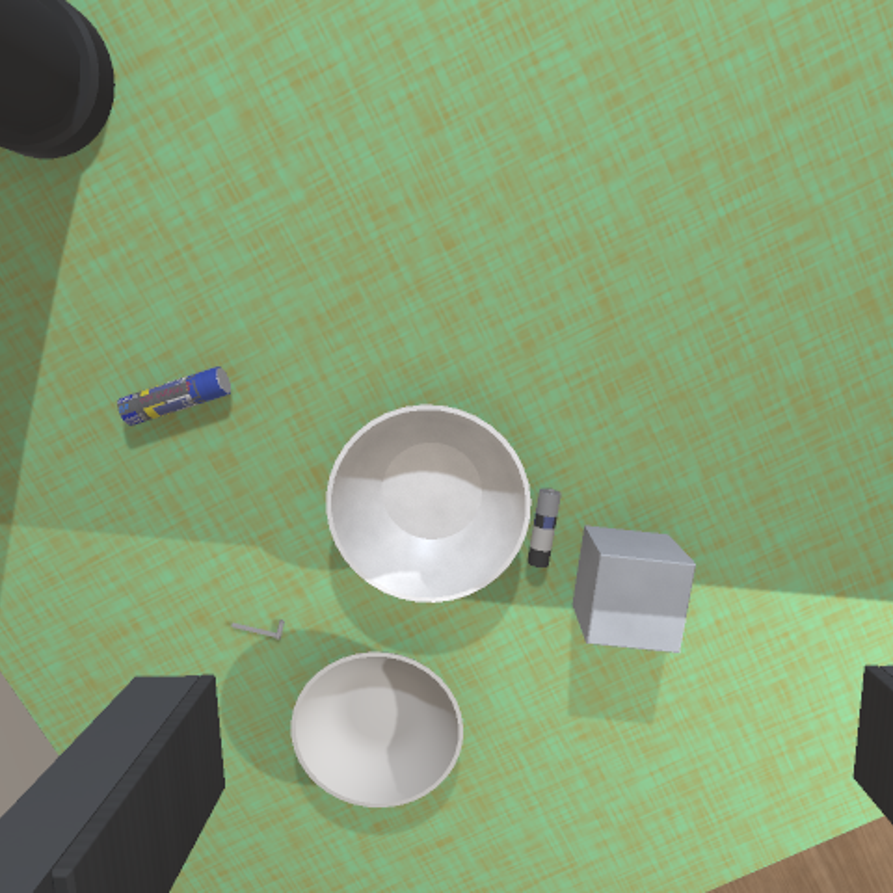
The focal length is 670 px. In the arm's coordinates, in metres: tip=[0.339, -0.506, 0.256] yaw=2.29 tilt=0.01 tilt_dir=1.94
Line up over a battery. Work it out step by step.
Battery: at (544, 527)
Spot straight below the gripper: (487, 431)
Offset right in the picture ≈ 0.037 m
Offset up in the picture ≈ -0.066 m
Picture right, in the arm's axes = (cos(yaw), sin(yaw)) = (cos(2.29), sin(2.29)) = (-0.659, 0.752)
Picture up, in the arm's axes = (-sin(yaw), cos(yaw)) = (-0.752, -0.659)
Move = offset right · picture right + offset up · picture up = 0.037 · (-0.659, 0.752) + (-0.066) · (-0.752, -0.659) = (0.025, 0.071) m
New position = tip + move = (0.339, -0.506) + (0.025, 0.071) = (0.364, -0.435) m
Distance to move = √(0.025² + 0.071²) = 0.075 m
Lined up before the move (within 0.02 m)? 0.075 ≥ 0.02, so no
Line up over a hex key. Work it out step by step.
Hex key: at (261, 631)
Spot straight below the gripper: (487, 431)
Offset right in the picture ≈ -0.152 m
Offset up in the picture ≈ -0.140 m
Picture right, in the arm's axes = (cos(yaw), sin(yaw)) = (cos(2.29), sin(2.29)) = (-0.659, 0.752)
Picture up, in the arm's axes = (-sin(yaw), cos(yaw)) = (-0.752, -0.659)
Move = offset right · picture right + offset up · picture up = -0.152 · (-0.659, 0.752) + (-0.140) · (-0.752, -0.659) = (0.205, -0.022) m
New position = tip + move = (0.339, -0.506) + (0.205, -0.022) = (0.544, -0.528) m
Distance to move = √(0.205² + (-0.022)²) = 0.206 m
Lined up before the move (within 0.02 m)? 0.206 ≥ 0.02, so no
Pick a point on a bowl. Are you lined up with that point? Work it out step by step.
Bowl: at (428, 503)
Spot straight below the gripper: (487, 431)
Offset right in the picture ≈ -0.038 m
Offset up in the picture ≈ -0.052 m
Picture right, in the arm's axes = (cos(yaw), sin(yaw)) = (cos(2.29), sin(2.29)) = (-0.659, 0.752)
Picture up, in the arm's axes = (-sin(yaw), cos(yaw)) = (-0.752, -0.659)
Move = offset right · picture right + offset up · picture up = -0.038 · (-0.659, 0.752) + (-0.052) · (-0.752, -0.659) = (0.064, 0.006) m
New position = tip + move = (0.339, -0.506) + (0.064, 0.006) = (0.403, -0.500) m
Distance to move = √(0.064² + 0.006²) = 0.064 m
Lined up (within 0.02 m)? 0.064 ≥ 0.02, so no
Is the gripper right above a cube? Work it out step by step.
Cube: at (633, 588)
Spot straight below the gripper: (487, 431)
Offset right in the picture ≈ 0.085 m
Offset up in the picture ≈ -0.091 m
Picture right, in the arm's axes = (cos(yaw), sin(yaw)) = (cos(2.29), sin(2.29)) = (-0.659, 0.752)
Picture up, in the arm's axes = (-sin(yaw), cos(yaw)) = (-0.752, -0.659)
Move = offset right · picture right + offset up · picture up = 0.085 · (-0.659, 0.752) + (-0.091) · (-0.752, -0.659) = (0.012, 0.124) m
New position = tip + move = (0.339, -0.506) + (0.012, 0.124) = (0.351, -0.382) m
Distance to move = √(0.012² + 0.124²) = 0.125 m
Lined up (within 0.02 m)? 0.125 ≥ 0.02, so no
